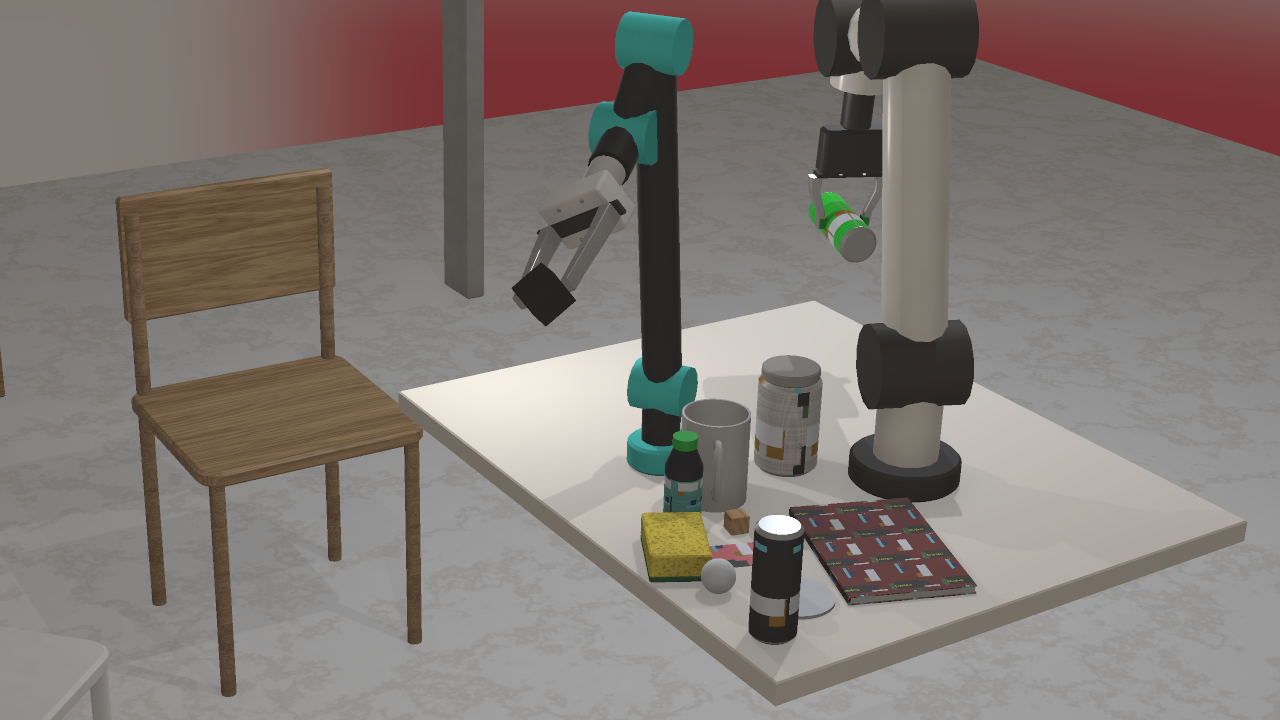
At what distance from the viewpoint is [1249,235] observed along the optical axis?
6.23m

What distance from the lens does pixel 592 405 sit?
264.6 cm

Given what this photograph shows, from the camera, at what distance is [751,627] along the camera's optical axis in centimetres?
208.5

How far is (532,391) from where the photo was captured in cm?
268.3

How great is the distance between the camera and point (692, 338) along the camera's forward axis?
2.88 metres

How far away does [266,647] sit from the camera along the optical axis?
372.9cm

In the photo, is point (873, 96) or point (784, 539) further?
point (873, 96)

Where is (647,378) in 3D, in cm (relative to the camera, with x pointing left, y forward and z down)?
(-0.9, 242.0, 2.3)

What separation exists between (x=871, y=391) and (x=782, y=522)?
38.5cm

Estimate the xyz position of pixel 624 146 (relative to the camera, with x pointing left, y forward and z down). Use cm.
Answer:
(1.8, 219.8, -24.3)

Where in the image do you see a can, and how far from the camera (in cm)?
[845, 229], 262.0 cm

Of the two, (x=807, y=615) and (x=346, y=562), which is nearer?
(x=807, y=615)

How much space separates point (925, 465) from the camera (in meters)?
2.42

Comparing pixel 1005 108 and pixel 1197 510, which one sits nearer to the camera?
pixel 1197 510

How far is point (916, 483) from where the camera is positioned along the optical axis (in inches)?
94.10

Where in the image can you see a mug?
(721, 450)

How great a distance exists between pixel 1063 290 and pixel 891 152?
349.4 centimetres

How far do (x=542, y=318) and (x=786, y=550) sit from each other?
354 millimetres

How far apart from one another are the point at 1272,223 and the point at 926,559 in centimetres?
450.9
